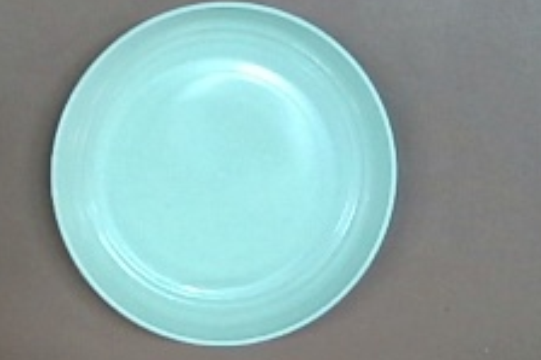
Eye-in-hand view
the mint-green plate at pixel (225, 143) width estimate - 19.9 centimeters
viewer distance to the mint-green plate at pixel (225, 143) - 55.4 centimeters
